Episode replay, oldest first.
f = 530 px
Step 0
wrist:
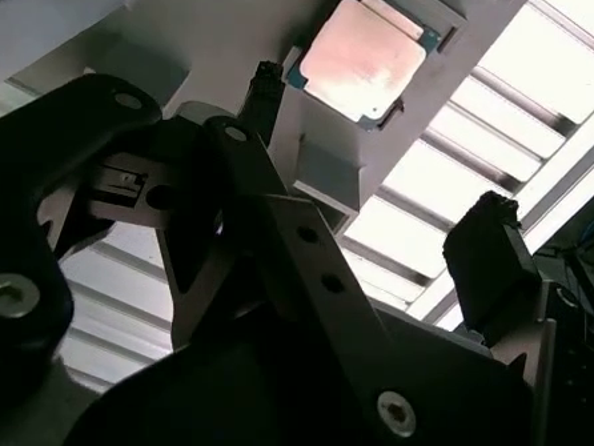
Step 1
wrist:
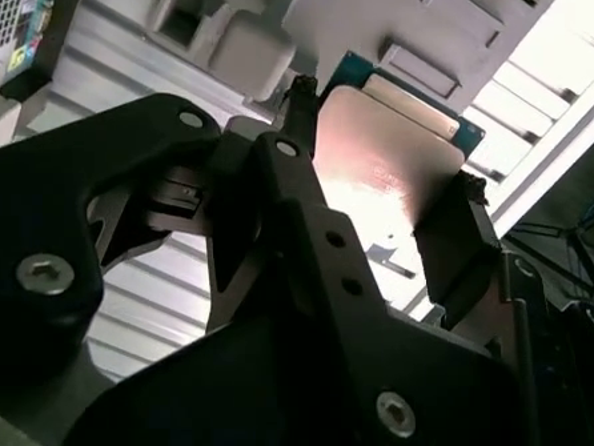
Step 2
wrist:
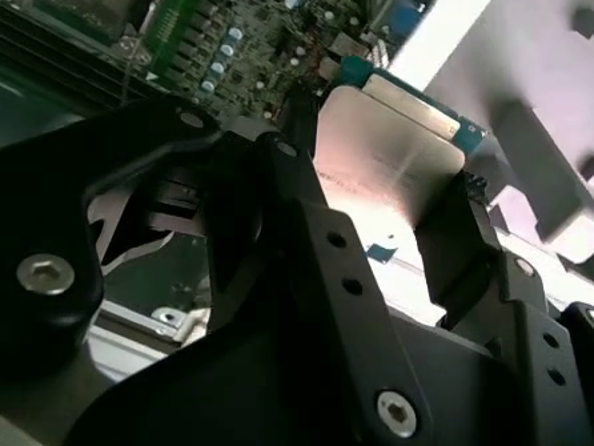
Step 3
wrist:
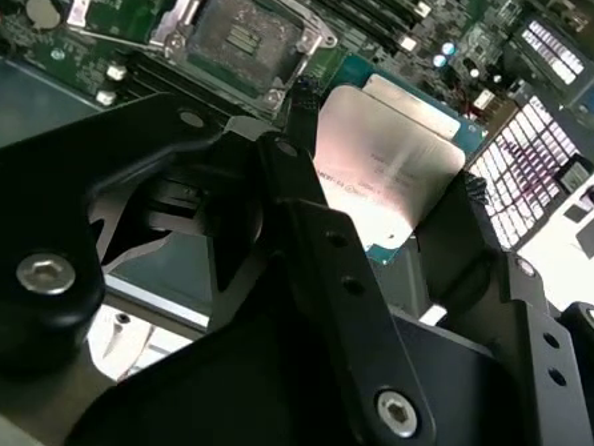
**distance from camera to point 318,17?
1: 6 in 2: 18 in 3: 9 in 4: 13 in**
4: 13 in

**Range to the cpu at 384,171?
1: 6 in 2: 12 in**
1: 6 in

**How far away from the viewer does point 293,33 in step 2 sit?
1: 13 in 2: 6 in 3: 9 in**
1: 13 in

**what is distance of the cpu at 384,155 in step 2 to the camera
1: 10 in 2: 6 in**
2: 6 in

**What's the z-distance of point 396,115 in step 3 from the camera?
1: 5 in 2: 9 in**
1: 5 in

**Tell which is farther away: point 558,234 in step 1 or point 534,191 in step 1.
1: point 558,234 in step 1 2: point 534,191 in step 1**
1: point 558,234 in step 1

